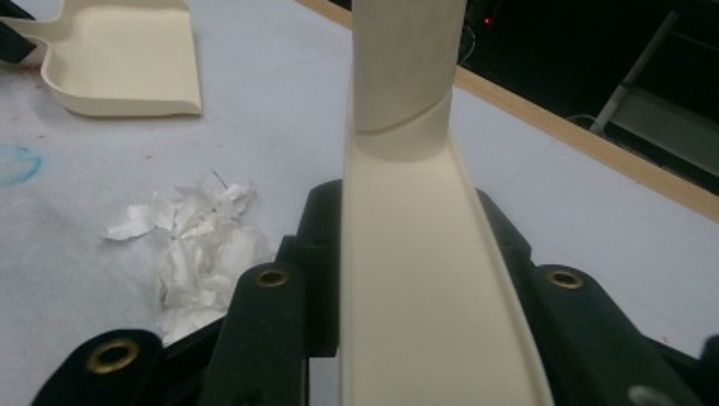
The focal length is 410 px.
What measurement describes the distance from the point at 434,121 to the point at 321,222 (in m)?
0.036

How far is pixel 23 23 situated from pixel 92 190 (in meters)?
0.179

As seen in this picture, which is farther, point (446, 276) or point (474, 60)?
point (474, 60)

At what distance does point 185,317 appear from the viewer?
0.195m

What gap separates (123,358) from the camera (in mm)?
60

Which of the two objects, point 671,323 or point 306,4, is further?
point 306,4

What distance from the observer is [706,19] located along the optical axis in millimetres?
840

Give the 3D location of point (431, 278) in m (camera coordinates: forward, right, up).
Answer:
(0.075, 0.013, -0.014)

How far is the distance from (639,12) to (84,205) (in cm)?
166.8

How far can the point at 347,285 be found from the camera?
0.074 m

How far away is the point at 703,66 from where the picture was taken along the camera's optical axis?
1257 millimetres

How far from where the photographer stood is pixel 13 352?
17.1 centimetres

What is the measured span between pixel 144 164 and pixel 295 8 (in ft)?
1.171

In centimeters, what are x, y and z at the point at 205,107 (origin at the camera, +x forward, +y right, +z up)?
(33.0, -12.5, 7.8)

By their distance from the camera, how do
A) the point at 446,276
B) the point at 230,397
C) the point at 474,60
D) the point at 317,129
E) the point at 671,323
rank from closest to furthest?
1. the point at 230,397
2. the point at 446,276
3. the point at 671,323
4. the point at 317,129
5. the point at 474,60

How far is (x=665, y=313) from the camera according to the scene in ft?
0.835

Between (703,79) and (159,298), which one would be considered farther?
(703,79)

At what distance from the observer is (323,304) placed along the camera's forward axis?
3.09 inches

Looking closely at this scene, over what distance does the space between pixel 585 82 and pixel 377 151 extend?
5.698ft

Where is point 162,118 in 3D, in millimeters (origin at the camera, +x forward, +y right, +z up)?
(309, -150, 65)

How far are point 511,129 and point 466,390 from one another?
0.371 m

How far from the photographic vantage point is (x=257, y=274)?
73 millimetres

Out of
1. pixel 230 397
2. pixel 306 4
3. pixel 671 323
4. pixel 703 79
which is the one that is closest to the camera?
pixel 230 397
